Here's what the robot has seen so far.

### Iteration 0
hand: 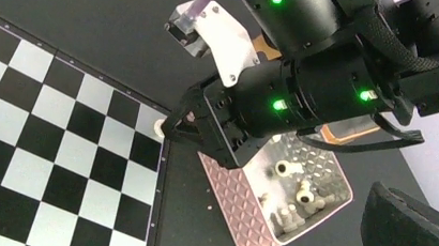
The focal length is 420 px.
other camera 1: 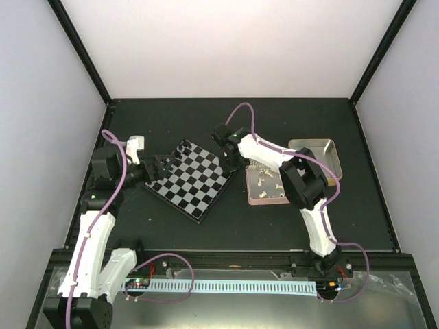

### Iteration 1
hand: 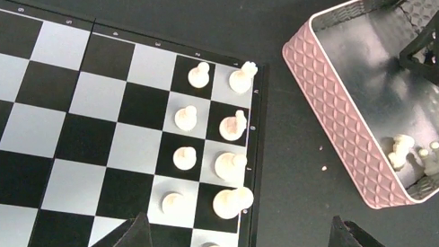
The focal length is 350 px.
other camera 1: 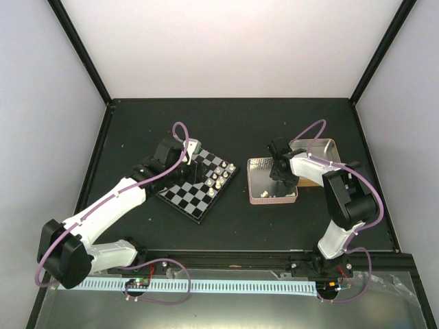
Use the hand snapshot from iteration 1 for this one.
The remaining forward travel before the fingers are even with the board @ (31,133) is 12.3 cm.

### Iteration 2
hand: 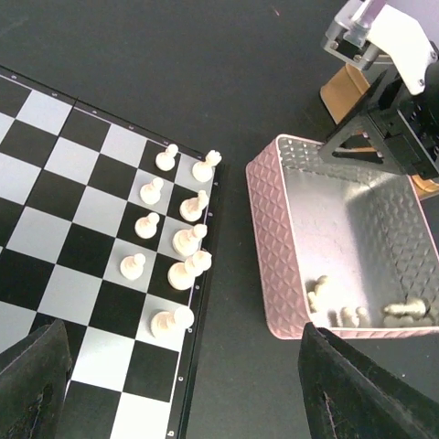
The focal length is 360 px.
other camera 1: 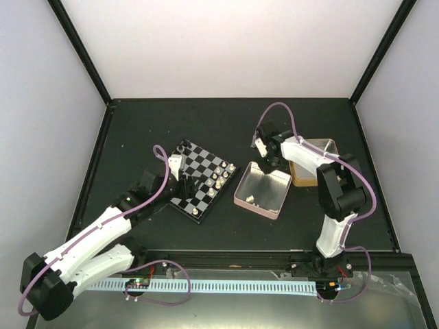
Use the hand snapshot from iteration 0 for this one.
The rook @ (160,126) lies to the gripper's left.
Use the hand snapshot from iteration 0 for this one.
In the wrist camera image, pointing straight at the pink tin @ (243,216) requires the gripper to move down.
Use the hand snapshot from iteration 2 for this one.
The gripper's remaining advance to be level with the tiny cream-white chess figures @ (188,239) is 15.6 cm.
